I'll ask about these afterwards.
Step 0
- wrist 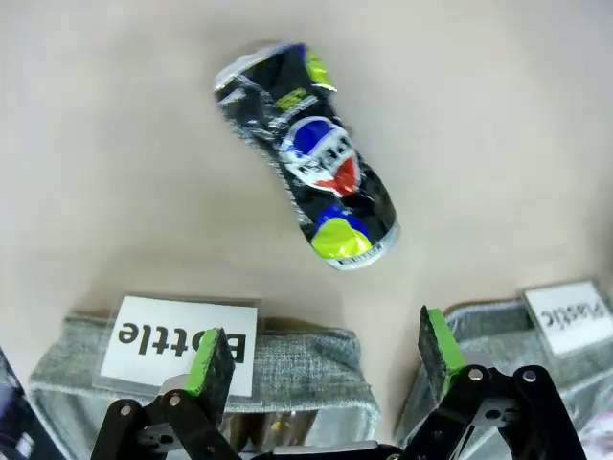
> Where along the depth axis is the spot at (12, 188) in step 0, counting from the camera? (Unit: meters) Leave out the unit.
0.207
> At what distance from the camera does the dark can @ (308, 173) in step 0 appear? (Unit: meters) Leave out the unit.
0.183
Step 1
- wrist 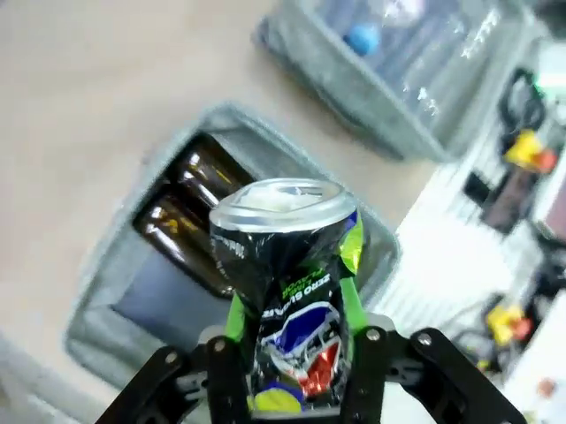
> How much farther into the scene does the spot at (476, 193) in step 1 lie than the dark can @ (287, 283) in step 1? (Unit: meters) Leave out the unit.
0.441
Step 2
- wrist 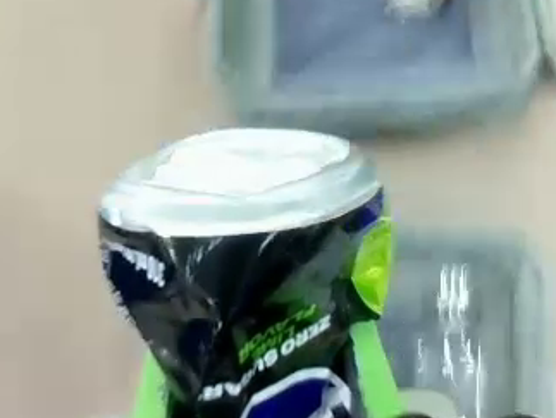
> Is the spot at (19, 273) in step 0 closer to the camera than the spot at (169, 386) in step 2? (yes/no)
No
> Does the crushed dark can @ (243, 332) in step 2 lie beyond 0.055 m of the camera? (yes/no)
Yes
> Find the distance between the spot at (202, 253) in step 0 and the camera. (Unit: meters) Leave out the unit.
0.247
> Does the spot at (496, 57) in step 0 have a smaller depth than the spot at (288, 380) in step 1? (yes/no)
No
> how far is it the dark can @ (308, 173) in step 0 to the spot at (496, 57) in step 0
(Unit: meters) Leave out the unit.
0.172
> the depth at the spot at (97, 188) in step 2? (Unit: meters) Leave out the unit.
0.506
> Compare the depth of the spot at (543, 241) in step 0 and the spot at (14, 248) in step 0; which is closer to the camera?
spot at (14, 248) in step 0
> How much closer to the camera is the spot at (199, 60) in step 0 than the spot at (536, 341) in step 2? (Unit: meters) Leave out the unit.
0.152
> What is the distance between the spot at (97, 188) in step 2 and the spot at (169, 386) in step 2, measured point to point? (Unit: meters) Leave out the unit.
0.410
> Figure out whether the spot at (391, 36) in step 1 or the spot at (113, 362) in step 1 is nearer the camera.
spot at (113, 362) in step 1
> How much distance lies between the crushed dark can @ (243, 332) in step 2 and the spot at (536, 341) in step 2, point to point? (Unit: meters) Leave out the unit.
0.292
